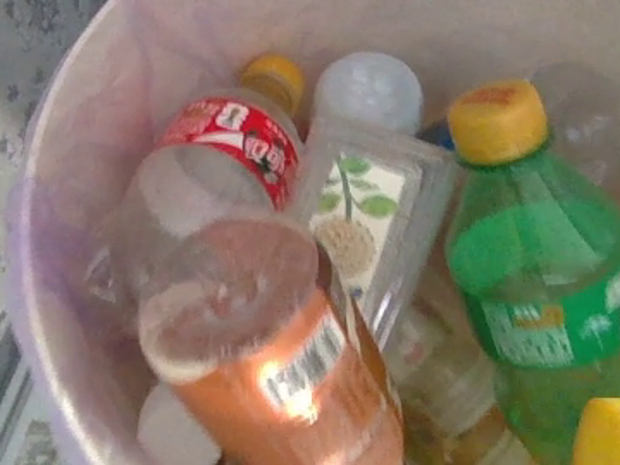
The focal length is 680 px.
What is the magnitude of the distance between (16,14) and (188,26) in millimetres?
156

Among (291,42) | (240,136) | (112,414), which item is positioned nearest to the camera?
(112,414)

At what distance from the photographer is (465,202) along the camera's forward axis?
0.249 m

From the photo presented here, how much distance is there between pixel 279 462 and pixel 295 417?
19 millimetres

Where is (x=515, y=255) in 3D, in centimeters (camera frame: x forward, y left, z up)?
(24.0, -6.9, -0.7)

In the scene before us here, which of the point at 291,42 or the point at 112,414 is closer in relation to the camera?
the point at 112,414

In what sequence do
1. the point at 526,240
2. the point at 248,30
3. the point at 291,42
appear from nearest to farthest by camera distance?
the point at 526,240 < the point at 248,30 < the point at 291,42

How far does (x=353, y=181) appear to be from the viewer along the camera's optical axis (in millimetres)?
247

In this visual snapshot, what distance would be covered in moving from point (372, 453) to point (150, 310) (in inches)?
3.01

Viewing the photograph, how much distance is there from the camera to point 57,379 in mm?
184

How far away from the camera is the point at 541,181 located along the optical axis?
0.237 m

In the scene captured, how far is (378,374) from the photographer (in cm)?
20.3

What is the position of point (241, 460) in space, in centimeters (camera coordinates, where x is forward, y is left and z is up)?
(19.5, 2.0, -6.5)

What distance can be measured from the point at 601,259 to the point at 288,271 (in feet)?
0.376

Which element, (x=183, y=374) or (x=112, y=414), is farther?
(x=112, y=414)

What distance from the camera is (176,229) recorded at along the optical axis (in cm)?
22.7

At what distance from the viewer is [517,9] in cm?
30.8

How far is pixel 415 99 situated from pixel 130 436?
216 mm

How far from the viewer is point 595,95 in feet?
1.000

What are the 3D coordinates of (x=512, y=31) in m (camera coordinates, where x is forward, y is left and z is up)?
(0.318, -0.092, 0.093)

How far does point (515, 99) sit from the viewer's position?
0.230 metres

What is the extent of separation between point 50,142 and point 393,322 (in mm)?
138

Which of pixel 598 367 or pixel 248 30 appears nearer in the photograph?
pixel 598 367
